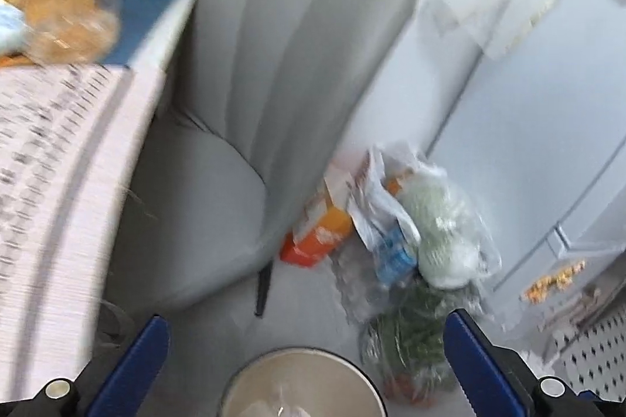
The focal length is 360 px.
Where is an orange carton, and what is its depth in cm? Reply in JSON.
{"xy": [325, 224], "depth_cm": 98.6}
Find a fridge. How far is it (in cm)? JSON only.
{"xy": [572, 137], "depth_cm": 58.0}
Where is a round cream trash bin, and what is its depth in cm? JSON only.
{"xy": [338, 399], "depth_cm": 55.9}
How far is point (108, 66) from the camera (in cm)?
32.1
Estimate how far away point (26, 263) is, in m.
0.165
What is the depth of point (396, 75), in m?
0.892
